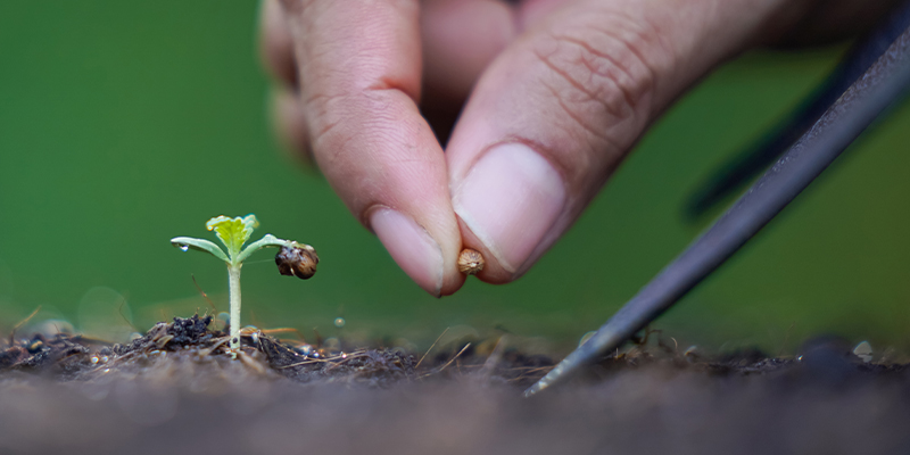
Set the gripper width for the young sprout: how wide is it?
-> 0.020 m.
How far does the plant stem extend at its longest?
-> 0.012 m.
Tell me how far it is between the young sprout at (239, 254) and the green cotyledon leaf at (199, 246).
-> 0.006 m.
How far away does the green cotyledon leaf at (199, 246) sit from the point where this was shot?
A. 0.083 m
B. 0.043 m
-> A.
